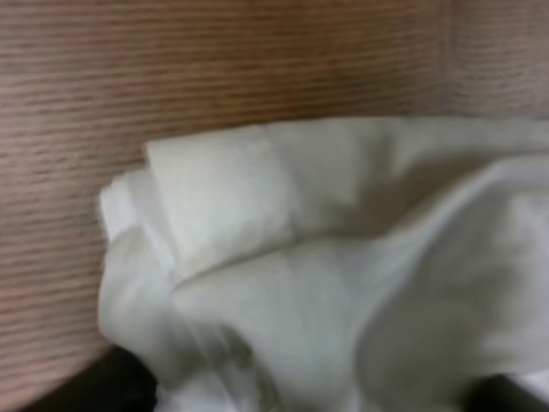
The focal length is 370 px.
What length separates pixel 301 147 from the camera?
0.093m

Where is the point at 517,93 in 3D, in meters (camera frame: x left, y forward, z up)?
(-0.073, 0.107, 0.034)

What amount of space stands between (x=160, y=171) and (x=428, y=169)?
0.231ft

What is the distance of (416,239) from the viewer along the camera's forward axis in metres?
0.099

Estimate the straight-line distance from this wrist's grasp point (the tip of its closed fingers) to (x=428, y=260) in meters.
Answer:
0.043

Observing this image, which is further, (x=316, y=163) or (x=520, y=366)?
(x=520, y=366)

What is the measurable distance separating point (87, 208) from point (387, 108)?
0.267 feet

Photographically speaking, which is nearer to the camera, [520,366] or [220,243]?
[220,243]

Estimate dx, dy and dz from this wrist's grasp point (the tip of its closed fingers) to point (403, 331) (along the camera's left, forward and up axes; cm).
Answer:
(-3.0, 0.4, 0.0)

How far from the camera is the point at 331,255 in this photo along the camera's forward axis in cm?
9.4

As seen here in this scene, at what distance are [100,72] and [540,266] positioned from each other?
0.134m

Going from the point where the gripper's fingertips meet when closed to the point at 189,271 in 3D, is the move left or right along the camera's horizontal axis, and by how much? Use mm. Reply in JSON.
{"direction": "left", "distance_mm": 25}

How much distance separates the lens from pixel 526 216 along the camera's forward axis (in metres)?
0.107

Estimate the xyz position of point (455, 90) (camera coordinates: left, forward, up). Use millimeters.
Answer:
(-52, 103, 33)

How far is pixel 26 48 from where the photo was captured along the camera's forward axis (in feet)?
0.273

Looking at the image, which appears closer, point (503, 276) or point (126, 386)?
point (126, 386)

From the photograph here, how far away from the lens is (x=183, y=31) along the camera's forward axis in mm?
88

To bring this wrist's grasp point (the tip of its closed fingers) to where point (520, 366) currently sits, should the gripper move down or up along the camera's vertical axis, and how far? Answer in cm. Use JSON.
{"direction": "down", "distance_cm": 1.8}

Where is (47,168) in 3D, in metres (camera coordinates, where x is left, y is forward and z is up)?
(0.053, 0.089, 0.009)

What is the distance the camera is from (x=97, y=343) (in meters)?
0.099

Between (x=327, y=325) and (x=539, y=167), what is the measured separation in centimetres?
7.9

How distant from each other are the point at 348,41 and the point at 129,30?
0.053 m

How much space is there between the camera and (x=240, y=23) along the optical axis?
0.090 metres

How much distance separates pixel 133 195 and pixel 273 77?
0.147 feet

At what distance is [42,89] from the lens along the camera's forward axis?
0.085m
